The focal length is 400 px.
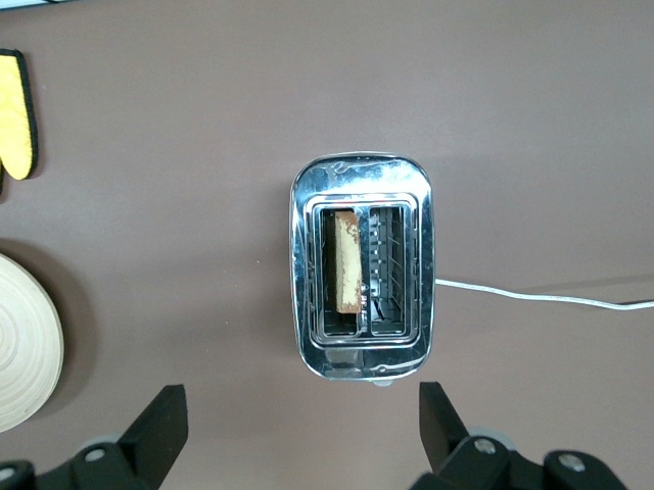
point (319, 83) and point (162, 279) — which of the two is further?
point (162, 279)

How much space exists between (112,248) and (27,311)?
0.14 m

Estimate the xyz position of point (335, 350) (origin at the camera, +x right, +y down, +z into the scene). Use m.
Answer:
(0.007, 0.116, 0.440)

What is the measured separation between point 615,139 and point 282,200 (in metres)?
0.50

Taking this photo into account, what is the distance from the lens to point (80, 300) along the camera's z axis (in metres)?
0.62

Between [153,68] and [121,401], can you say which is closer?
[153,68]

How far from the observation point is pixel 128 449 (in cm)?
11.3

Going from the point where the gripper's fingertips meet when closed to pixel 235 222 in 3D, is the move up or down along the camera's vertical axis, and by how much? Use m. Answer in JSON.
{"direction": "up", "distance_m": 0.097}

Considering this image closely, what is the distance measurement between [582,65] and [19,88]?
812mm

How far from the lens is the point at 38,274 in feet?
2.01

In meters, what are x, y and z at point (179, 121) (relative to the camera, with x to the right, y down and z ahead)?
(-0.222, -0.185, 0.583)

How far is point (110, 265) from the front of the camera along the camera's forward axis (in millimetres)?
611

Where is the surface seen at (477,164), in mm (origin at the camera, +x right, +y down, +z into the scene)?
(221, -122, 588)

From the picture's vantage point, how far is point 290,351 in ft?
2.05

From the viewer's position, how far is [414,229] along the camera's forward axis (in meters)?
0.42

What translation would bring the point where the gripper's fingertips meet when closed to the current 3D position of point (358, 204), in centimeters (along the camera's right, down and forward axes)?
(4.1, -10.4, 25.2)

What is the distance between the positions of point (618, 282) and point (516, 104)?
31.7 cm

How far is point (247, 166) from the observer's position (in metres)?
0.59

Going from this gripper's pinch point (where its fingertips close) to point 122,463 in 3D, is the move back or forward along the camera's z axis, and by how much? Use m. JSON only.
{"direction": "back", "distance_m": 0.063}

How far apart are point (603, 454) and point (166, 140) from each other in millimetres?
856

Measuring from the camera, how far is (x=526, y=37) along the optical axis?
566 millimetres

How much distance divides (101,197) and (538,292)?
68.6 centimetres

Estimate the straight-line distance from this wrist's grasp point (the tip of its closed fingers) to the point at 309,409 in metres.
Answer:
0.52

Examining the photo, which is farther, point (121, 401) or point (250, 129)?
point (121, 401)

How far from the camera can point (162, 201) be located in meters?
0.60
